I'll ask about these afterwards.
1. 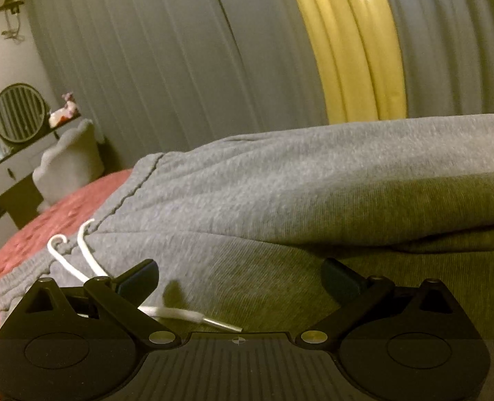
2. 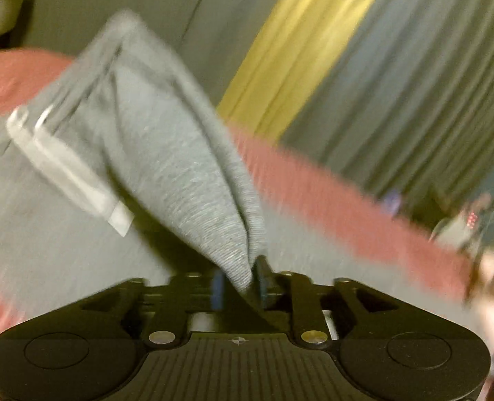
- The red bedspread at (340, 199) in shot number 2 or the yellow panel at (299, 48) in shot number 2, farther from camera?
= yellow panel
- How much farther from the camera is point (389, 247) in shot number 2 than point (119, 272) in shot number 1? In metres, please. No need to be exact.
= 0.36
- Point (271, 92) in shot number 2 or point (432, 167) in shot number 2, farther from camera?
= point (432, 167) in shot number 2
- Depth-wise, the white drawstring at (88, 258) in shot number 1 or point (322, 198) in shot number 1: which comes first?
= point (322, 198) in shot number 1
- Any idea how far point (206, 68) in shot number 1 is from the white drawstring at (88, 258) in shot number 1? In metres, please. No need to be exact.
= 1.03
